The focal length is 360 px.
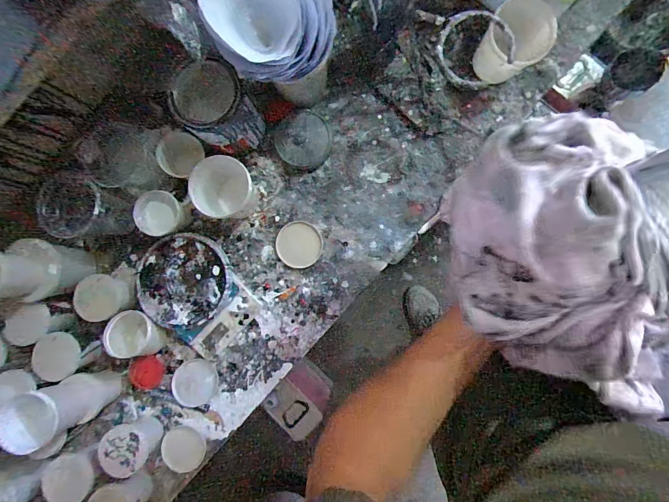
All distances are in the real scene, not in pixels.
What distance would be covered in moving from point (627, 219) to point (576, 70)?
762 millimetres

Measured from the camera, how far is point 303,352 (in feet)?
1.937

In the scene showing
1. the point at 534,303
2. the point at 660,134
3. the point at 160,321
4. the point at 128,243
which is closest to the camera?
the point at 534,303

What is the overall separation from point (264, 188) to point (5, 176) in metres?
0.370

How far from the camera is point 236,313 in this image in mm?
589

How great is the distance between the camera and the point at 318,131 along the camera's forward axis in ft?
1.977

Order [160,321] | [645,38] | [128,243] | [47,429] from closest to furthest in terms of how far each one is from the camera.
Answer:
1. [47,429]
2. [160,321]
3. [128,243]
4. [645,38]

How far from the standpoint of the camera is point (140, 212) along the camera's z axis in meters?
0.575

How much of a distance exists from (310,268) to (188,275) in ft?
0.653

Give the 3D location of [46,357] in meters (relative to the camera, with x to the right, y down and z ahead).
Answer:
(-0.464, 0.171, 0.573)

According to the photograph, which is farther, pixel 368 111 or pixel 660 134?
pixel 660 134

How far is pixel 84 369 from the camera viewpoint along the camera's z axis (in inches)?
20.91

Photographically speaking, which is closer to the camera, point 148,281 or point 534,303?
point 534,303

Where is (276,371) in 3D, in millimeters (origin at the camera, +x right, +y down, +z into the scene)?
(-97, 201, 594)

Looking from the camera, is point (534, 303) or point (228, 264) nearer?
point (534, 303)

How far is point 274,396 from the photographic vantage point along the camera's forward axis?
38.50 inches

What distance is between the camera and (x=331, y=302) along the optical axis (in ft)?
1.976

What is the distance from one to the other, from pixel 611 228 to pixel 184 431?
2.077 feet

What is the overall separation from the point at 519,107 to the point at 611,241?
502mm

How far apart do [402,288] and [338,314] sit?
11.8 cm

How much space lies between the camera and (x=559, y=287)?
0.660 ft

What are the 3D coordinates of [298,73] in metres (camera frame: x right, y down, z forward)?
(-0.047, -0.231, 0.464)

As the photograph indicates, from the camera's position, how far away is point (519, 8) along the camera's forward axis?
0.527 meters
